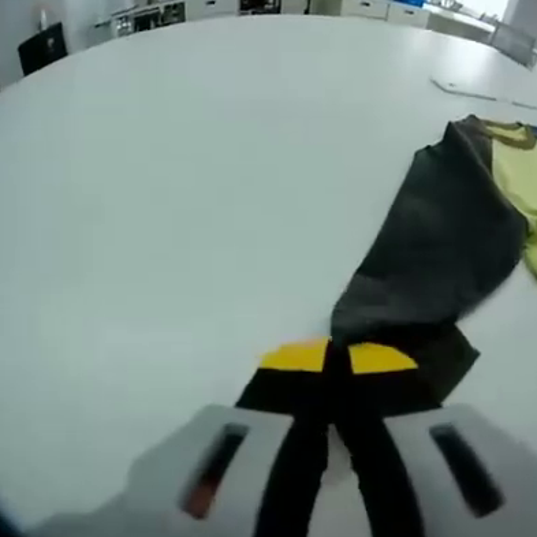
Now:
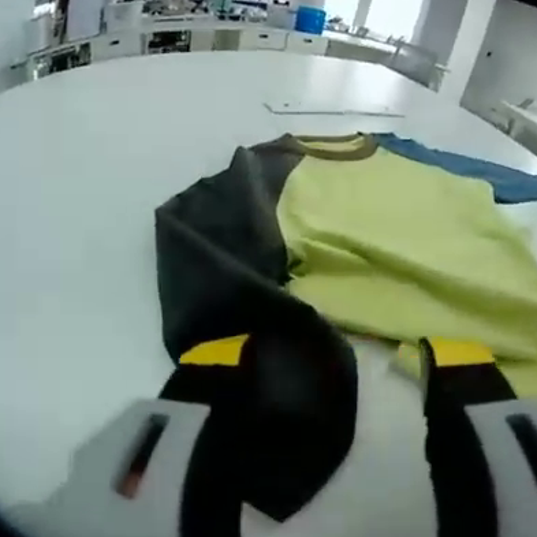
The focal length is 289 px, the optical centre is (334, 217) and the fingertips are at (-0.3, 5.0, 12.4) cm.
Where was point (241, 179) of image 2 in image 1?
[465, 153]
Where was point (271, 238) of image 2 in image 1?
[511, 209]
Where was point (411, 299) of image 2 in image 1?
out of view
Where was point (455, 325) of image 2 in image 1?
out of view
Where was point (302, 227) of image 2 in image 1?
[520, 204]
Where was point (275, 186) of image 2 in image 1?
[487, 163]
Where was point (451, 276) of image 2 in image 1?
out of view
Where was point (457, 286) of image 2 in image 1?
out of view
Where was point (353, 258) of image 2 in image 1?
out of view
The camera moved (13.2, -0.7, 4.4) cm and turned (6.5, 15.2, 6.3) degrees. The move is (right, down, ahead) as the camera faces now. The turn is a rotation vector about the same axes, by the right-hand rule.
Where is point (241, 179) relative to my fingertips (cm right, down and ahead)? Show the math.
In image 1: (465, 153)
Lens distortion: too large to triangulate
Estimated depth ≈ 25.3 cm
Right of the camera ≈ -8.5 cm
Down from the camera ≈ -3.5 cm
Offset = (right, down, depth) − fingertips = (-8.5, -3.5, 25.3) − (-0.3, 5.0, 12.4) = (-8.2, -8.5, 12.9) cm
Would the fingertips close on that exact spot? no
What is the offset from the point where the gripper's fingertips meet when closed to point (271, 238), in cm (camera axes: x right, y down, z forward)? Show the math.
In image 1: (511, 209)
Lens distortion: too large to triangulate
Estimated depth ≈ 19.8 cm
Right of the camera = (x − centre x) × depth ÷ focal length = (271 − 334) × 19.8 ÷ 289 = -4.3 cm
Down from the camera = (y − centre y) × depth ÷ focal length = (238 − 217) × 19.8 ÷ 289 = 1.4 cm
Offset = (right, down, depth) − fingertips = (-4.3, 1.4, 19.8) − (-0.3, 5.0, 12.4) = (-4.0, -3.6, 7.4) cm
Would the fingertips close on that exact spot? no
